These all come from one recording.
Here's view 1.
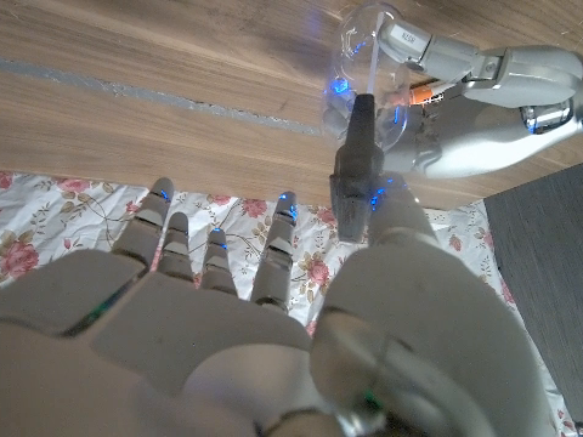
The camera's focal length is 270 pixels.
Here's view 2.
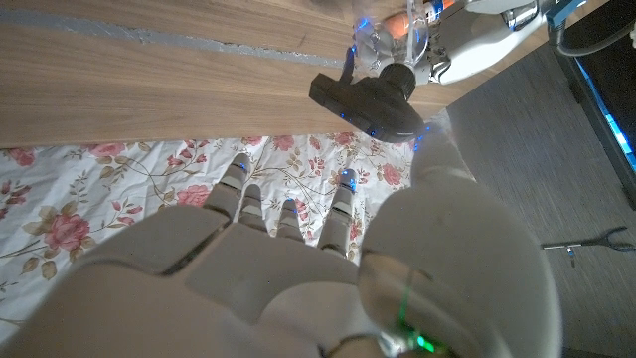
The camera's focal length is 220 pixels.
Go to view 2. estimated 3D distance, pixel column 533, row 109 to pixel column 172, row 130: 2080 millimetres
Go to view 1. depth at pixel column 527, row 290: 1676 millimetres
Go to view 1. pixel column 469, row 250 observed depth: 914 millimetres
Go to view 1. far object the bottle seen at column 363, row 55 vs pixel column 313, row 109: Pixel column 313, row 109
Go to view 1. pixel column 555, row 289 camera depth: 1600 millimetres
